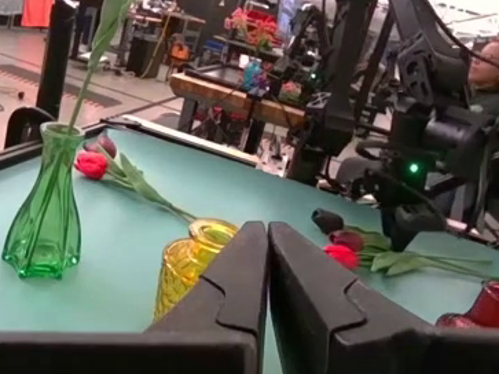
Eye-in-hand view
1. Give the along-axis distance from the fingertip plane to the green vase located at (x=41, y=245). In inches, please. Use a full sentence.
Projected onto the approach axis, the distance from the fingertips to the green vase located at (x=41, y=245) comes to 9.2 in.
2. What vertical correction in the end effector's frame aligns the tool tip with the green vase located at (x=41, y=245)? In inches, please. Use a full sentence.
The TCP, moving up or down in the end effector's frame to center on the green vase located at (x=41, y=245), needs to go 5.3 in down.
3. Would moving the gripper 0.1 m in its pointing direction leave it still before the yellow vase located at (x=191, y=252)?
Yes
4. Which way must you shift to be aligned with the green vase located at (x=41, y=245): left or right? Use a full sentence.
Relative to my fingers, the green vase located at (x=41, y=245) is on my left.
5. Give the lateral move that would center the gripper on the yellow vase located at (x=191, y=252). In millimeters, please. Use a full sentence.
The lateral shift required before the jaws line up with the yellow vase located at (x=191, y=252) is 39 mm left.
